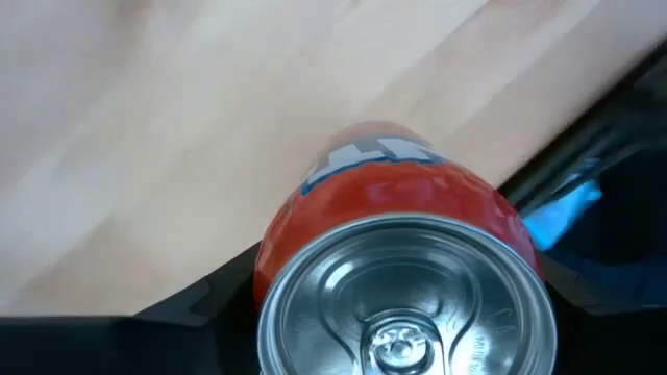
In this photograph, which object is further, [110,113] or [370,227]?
[110,113]

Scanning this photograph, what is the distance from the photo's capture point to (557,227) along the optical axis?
0.225 metres

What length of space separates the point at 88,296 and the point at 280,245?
0.193 m

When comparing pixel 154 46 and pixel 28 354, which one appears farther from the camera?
pixel 154 46

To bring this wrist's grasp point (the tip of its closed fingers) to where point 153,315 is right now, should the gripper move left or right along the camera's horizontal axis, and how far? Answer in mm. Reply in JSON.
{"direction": "left", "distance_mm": 42}

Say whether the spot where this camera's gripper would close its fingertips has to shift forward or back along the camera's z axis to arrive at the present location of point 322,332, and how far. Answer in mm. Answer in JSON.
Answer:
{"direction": "back", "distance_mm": 43}

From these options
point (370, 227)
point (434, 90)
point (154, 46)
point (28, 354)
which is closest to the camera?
point (28, 354)

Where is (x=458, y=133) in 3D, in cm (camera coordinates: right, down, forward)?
(7.6, -3.6, 21.2)

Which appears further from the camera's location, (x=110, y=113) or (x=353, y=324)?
(x=110, y=113)

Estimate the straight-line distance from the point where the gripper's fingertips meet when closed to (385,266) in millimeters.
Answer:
46

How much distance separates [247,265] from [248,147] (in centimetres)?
12.5

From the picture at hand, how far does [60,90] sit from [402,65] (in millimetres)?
188

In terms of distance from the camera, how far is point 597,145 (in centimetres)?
21.9

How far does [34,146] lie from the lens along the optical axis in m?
0.180

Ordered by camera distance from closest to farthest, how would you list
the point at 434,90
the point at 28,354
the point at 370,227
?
the point at 28,354, the point at 370,227, the point at 434,90

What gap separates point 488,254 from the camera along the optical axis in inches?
2.46

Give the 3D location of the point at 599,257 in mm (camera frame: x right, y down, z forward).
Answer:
(182, 46, 230)

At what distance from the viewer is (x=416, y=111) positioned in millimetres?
206

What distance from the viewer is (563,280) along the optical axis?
75mm

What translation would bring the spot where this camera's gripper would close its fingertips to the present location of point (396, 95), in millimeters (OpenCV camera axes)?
(26, -77, 93)

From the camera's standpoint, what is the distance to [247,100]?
19.1cm

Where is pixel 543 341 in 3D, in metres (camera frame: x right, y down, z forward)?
(0.041, 0.030, 0.066)

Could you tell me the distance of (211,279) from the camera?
74 millimetres

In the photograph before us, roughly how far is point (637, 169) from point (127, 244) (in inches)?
12.52

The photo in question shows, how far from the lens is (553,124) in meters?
0.220

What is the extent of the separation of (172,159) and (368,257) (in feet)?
0.539
